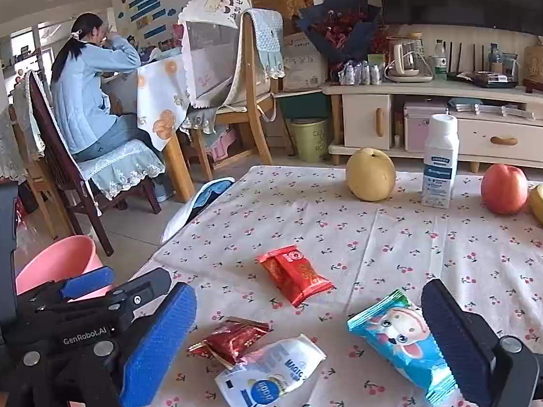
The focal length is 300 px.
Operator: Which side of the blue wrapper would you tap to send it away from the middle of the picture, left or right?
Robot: left
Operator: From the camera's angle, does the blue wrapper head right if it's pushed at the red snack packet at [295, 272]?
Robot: no
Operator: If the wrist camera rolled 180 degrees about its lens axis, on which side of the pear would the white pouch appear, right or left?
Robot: right
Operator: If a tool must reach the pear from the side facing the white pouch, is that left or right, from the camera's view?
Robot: left
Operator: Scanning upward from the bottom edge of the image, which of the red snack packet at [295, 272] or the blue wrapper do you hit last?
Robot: the red snack packet
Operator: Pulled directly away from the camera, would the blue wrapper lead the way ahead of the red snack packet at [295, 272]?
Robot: no
